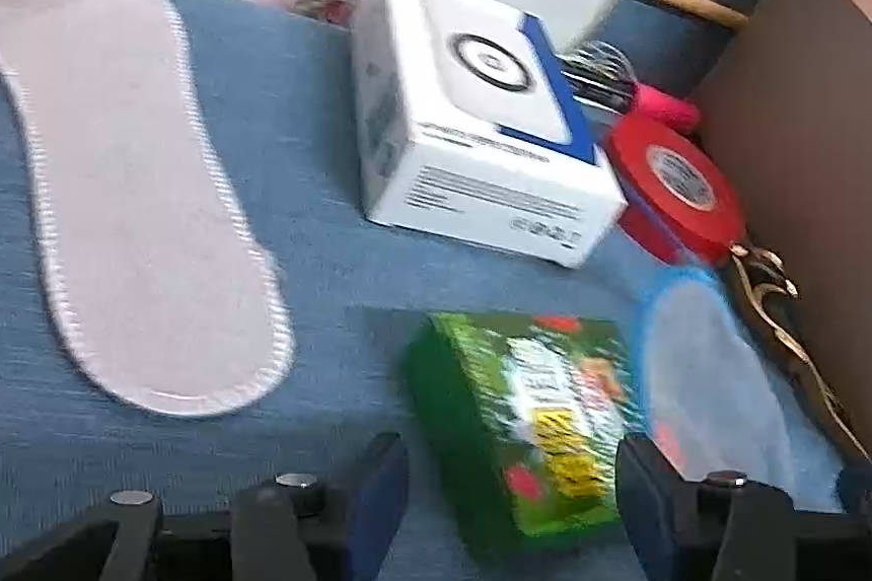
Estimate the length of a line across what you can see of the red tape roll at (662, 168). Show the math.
True size ~ 6.5 cm
Edge pixels: (605, 142), (729, 247)
Apparent size = sqrt((729 - 605)**2 + (247 - 142)**2) = 162 px
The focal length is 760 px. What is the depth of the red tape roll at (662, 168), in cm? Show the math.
Distance from the camera = focal length * true size / apparent size = 760 * 6.5 / 162 = 30.5 cm
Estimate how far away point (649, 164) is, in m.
0.30
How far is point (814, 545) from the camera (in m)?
0.09
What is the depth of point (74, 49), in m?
0.19
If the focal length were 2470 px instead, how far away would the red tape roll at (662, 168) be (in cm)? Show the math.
Distance from the camera = focal length * true size / apparent size = 2470 * 6.5 / 162 = 99.1 cm
